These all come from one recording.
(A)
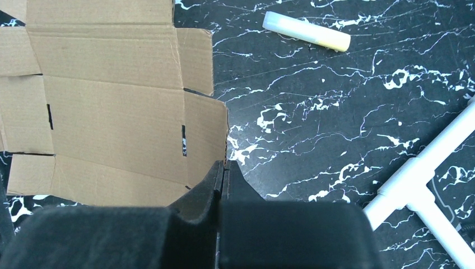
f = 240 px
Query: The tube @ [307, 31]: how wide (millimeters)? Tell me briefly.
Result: It's about 24 mm across.
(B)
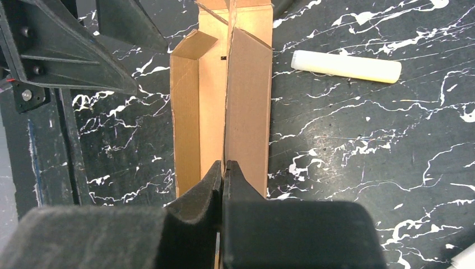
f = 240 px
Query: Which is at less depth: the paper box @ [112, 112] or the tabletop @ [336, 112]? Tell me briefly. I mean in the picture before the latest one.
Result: The paper box.
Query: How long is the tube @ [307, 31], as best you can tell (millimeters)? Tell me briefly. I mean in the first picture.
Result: 118 mm end to end.
